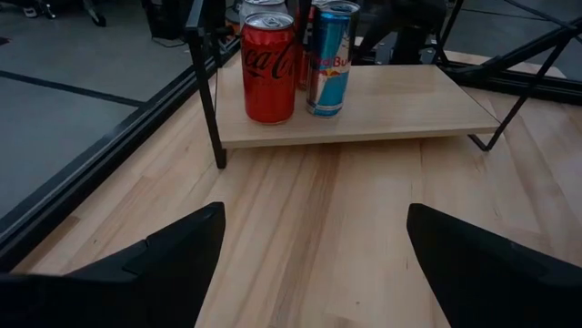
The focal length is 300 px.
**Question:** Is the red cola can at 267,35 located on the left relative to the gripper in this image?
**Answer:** Yes

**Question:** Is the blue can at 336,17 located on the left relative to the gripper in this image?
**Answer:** No

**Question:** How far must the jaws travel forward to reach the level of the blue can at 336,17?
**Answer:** 26.4 cm forward.

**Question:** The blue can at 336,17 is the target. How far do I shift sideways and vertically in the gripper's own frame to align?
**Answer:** 3.8 cm right, 9.9 cm up.

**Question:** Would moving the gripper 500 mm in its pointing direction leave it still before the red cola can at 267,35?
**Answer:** No

